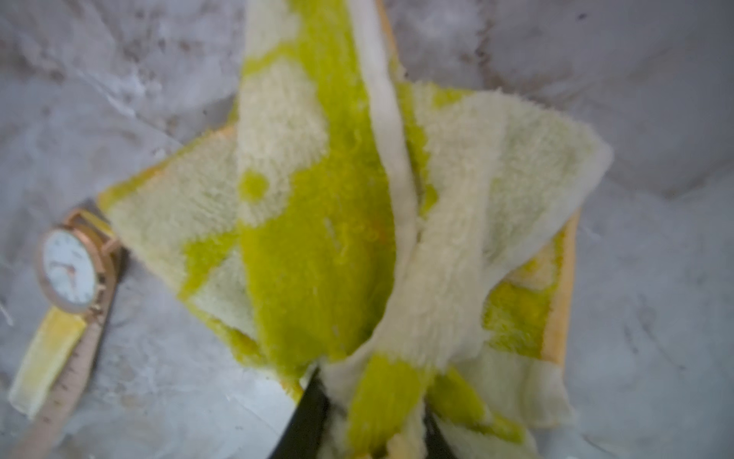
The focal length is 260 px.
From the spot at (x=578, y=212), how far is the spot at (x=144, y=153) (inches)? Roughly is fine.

Approx. 6 inches.

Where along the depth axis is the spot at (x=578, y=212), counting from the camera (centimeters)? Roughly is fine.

Approx. 8 centimeters.

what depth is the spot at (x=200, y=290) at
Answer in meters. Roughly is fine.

Approx. 0.07 meters.

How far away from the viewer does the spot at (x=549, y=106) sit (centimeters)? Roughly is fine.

Approx. 8 centimeters.

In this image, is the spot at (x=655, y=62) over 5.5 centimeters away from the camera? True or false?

True.

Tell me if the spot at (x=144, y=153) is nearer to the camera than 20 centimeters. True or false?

True.

